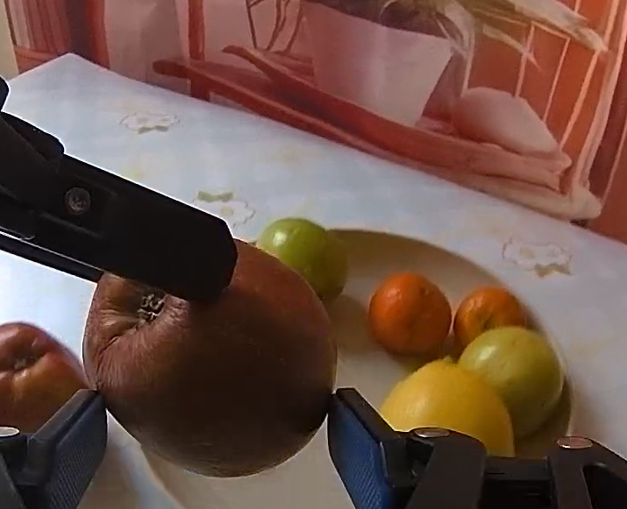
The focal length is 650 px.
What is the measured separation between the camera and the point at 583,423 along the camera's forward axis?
290 mm

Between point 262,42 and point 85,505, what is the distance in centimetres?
46.6

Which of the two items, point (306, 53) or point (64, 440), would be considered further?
point (306, 53)

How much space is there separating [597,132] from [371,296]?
269mm

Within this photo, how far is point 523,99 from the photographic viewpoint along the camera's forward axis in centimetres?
48.5

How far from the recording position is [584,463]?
0.09 meters

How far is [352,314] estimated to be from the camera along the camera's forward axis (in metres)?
0.33

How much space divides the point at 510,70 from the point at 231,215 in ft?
0.80

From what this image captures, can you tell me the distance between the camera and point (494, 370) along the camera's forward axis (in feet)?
0.85

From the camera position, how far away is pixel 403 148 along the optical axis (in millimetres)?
560

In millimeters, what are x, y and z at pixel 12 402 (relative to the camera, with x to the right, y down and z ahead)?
(-112, 57, 225)

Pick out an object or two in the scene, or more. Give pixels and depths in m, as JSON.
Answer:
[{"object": "lemon", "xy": [450, 410], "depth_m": 0.225}]

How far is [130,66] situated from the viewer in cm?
68.6

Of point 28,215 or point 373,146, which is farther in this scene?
point 373,146

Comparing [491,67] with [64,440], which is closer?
[64,440]

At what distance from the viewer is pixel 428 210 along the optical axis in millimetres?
422

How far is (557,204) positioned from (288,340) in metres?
0.44

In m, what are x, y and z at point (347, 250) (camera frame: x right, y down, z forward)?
(0.018, -0.002, 0.350)
